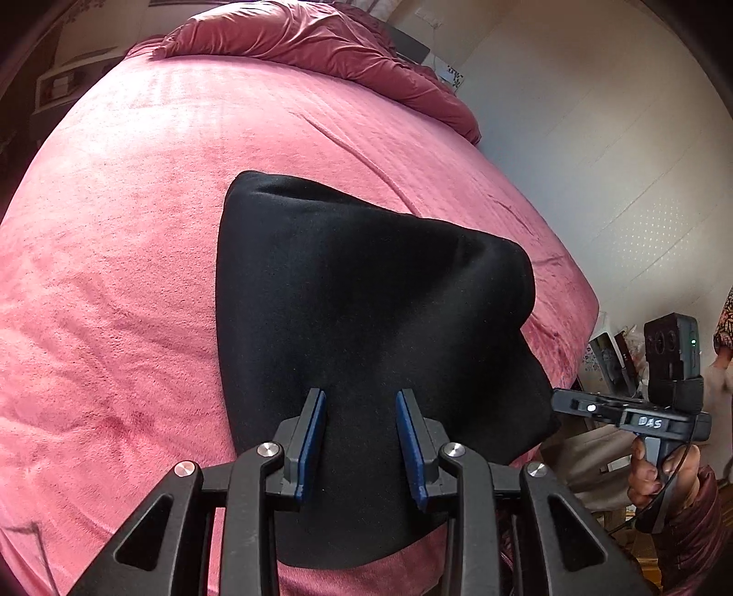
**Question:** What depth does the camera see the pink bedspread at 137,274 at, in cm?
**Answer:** Seen from the camera, the pink bedspread at 137,274 lies at a depth of 15.3 centimetres.

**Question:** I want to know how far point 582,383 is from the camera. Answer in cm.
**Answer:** Seen from the camera, point 582,383 lies at a depth of 120.5 centimetres.

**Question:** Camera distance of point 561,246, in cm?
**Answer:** From where the picture was taken, point 561,246 is about 100.2 centimetres away.

